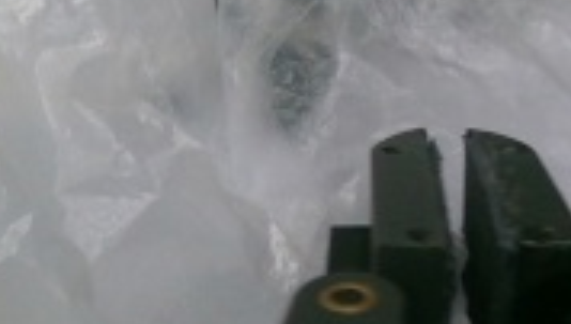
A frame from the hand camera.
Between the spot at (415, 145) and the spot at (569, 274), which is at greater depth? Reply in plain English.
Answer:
Of the spot at (415, 145) and the spot at (569, 274), the more distant from the viewpoint is the spot at (415, 145).
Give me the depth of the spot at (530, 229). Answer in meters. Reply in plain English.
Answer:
From the lens, the spot at (530, 229) is about 0.077 m away.
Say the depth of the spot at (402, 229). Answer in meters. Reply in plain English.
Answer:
The estimated depth of the spot at (402, 229) from the camera is 0.080 m.
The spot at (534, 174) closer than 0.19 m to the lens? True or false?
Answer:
true
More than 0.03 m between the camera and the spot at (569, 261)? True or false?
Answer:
true
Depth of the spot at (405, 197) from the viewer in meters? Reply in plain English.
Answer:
Looking through the camera, the spot at (405, 197) is about 0.088 m away.
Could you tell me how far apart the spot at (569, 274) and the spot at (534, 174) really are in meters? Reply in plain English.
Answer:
Going straight from the spot at (569, 274) to the spot at (534, 174) covers 0.020 m.
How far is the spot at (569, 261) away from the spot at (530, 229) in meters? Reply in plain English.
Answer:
The estimated distance from the spot at (530, 229) to the spot at (569, 261) is 0.006 m.
